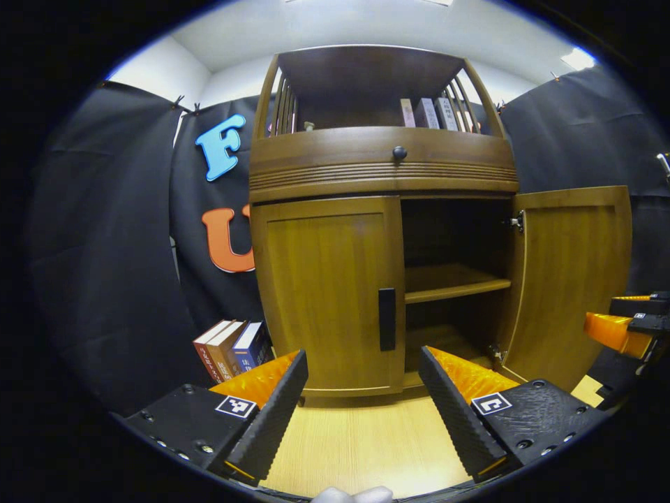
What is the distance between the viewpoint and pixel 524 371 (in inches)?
11.63

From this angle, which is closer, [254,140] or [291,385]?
[291,385]

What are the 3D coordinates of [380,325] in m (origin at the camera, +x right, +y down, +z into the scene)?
(0.083, 0.158, 0.393)

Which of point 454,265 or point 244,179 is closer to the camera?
point 454,265

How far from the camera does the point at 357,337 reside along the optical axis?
40.7cm

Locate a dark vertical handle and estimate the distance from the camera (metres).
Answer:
(387,318), 0.390 metres

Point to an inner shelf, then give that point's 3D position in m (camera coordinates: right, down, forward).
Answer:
(456,281), at (0.269, 0.078, 0.439)

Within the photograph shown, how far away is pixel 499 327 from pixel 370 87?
96.2 cm

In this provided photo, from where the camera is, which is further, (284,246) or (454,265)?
(454,265)

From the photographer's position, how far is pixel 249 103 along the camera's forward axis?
78.4 cm

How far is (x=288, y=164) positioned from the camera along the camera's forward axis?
1.234 ft

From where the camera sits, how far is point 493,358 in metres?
0.420

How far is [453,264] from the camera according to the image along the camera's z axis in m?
0.620

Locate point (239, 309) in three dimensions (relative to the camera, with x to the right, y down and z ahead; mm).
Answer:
(-410, 274, 857)

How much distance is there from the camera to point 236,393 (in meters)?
0.085

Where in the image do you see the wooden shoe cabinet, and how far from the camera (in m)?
(383,168), 0.368 m

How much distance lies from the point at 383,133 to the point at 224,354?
0.624 meters

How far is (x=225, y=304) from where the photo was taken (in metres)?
0.853

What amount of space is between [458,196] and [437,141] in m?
0.135

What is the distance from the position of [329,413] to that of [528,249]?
0.662 metres
